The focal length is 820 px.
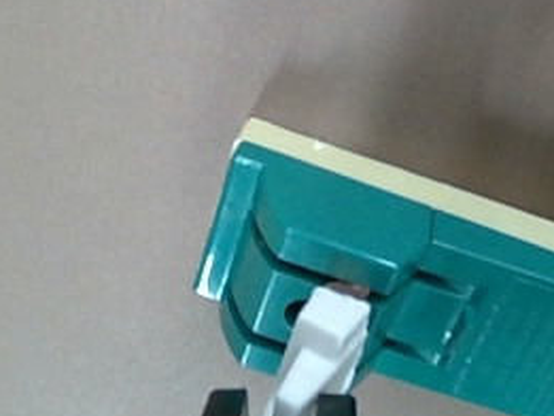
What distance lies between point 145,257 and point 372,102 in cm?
8.3

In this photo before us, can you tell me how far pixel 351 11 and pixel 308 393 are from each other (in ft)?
0.308

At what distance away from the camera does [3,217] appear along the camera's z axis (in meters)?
0.247

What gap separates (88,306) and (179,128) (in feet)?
0.223

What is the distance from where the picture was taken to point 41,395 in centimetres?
27.6

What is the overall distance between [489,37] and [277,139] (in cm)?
5.9

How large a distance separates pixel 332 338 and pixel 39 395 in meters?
0.146

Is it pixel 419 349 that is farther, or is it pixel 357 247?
pixel 419 349

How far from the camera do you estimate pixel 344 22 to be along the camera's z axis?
0.664 feet

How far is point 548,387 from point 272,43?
0.111m

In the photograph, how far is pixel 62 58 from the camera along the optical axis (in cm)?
22.1

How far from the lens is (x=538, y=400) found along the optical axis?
8.14 inches

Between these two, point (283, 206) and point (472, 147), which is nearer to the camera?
point (283, 206)

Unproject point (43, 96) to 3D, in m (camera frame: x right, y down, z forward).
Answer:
(-0.063, -0.031, 0.227)

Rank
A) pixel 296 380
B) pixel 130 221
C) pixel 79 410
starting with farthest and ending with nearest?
pixel 79 410, pixel 130 221, pixel 296 380

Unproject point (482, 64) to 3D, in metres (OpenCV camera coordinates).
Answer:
(0.052, -0.036, 0.200)

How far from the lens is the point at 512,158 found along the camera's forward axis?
0.210 metres

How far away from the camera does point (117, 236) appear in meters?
0.243

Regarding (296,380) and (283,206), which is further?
(283,206)

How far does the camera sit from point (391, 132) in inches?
8.38

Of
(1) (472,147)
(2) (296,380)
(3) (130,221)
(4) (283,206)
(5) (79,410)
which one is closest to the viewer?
(2) (296,380)

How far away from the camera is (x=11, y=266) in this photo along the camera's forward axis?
25.5 centimetres

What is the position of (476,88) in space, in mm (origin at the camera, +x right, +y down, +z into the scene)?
(51, -30, 203)
